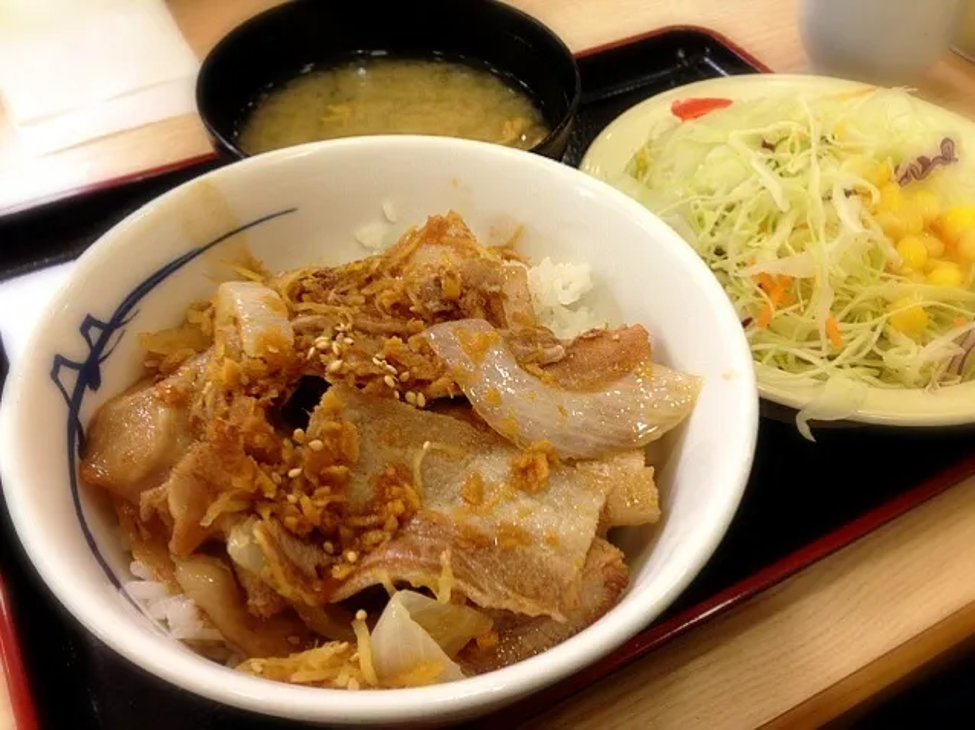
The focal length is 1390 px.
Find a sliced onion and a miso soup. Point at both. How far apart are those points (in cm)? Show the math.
Sliced onion: pixel (555, 405), depth ≈ 29.0 cm
Miso soup: pixel (393, 104), depth ≈ 41.9 cm
Difference across the image ≈ 9.7 cm
Depth difference = 41.9 − 29.0 = 12.9 cm
Distance = √(difference across the image² + depth difference²) = √(9.7² + 12.9²) = 16.1 cm
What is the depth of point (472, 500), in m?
0.279
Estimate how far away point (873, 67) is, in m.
0.459
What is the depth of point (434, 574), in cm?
26.9
